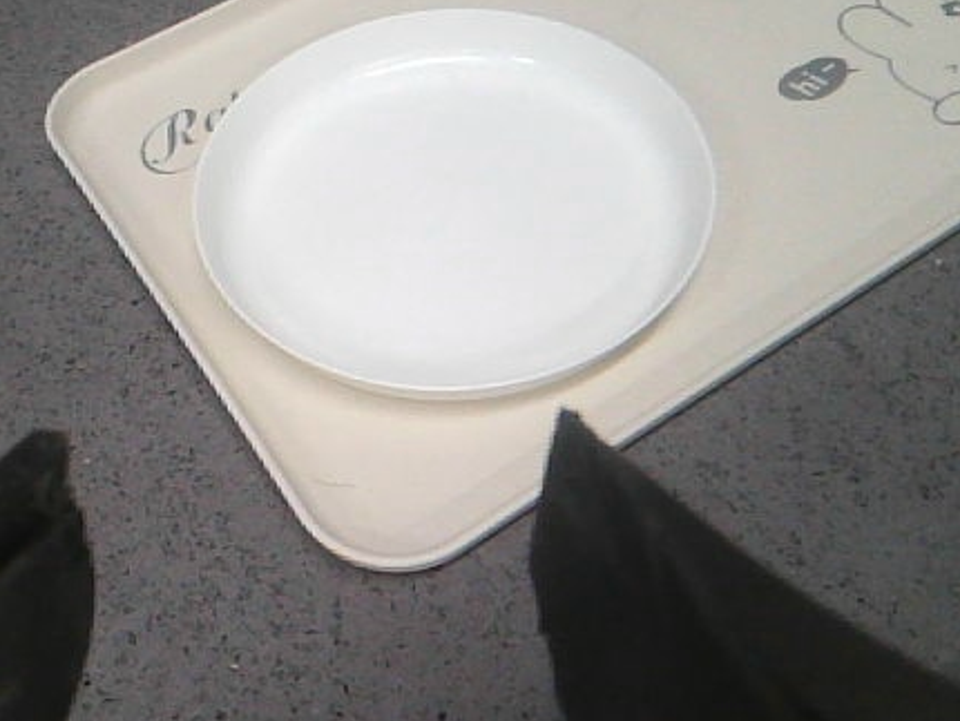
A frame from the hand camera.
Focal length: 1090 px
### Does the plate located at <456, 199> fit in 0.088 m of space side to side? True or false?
false

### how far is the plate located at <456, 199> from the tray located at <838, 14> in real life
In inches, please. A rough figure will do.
around 7 in

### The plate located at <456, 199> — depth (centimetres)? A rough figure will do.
around 41 cm

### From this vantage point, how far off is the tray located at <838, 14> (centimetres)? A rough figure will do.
around 45 cm

